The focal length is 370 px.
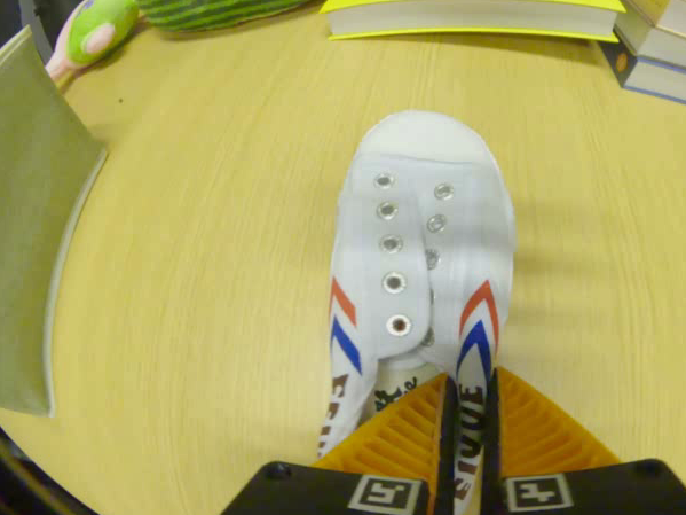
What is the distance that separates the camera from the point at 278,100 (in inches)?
10.96

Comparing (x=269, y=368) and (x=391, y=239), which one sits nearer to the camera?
(x=391, y=239)

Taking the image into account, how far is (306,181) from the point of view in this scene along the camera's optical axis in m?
0.237

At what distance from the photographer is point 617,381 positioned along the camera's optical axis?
147 mm

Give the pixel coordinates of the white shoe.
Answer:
[422, 248]

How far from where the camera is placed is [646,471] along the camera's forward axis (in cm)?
5.0

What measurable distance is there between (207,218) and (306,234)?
7.4 centimetres

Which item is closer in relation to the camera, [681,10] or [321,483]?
[321,483]

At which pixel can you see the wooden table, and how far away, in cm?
(660, 271), 16.3 cm

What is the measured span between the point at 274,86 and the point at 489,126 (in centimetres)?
18.9

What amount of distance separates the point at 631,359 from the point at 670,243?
9.6 cm

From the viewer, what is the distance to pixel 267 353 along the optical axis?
19.3cm

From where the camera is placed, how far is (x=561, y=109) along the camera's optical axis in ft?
0.745

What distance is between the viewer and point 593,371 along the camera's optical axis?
15.4 cm

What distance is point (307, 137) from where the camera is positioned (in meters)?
0.255

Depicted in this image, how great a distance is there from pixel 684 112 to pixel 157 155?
47.2 cm

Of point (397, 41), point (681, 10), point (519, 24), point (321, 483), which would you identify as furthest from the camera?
point (397, 41)

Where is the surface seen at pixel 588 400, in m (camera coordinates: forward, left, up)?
(0.149, -0.120, -0.092)

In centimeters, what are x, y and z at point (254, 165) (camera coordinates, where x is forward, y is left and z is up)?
(25.0, 6.6, 7.1)
